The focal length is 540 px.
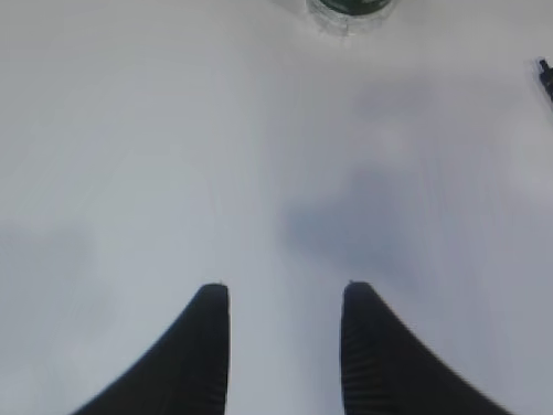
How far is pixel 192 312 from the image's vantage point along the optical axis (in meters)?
0.103

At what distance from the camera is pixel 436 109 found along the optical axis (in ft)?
1.181

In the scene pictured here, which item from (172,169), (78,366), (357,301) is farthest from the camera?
(172,169)

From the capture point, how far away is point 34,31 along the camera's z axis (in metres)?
0.359

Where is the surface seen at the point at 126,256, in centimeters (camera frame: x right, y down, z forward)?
(-8.9, 2.9, 32.6)

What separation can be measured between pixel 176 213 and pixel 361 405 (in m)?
0.248

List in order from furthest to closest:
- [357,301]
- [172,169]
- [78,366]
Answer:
[172,169], [78,366], [357,301]

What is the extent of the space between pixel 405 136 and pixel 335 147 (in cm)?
4.8

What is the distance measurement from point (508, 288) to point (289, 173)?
0.488 ft

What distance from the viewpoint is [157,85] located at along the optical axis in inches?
13.91

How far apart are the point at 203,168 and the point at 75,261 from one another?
0.305ft

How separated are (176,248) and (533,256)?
0.716ft

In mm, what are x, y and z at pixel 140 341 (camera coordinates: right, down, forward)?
(-77, 76, 315)

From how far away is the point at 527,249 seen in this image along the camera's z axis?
13.31 inches

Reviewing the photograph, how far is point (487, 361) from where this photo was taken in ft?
1.052

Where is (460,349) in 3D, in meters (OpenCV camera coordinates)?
(0.107, 0.082, 0.322)

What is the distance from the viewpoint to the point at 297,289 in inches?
12.84

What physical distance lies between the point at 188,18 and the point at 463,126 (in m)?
0.199

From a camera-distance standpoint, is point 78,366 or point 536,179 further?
point 536,179

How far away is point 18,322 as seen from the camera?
0.313 metres

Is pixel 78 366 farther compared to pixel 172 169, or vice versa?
pixel 172 169

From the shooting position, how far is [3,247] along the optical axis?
0.322 meters

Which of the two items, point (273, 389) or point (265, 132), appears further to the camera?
point (265, 132)
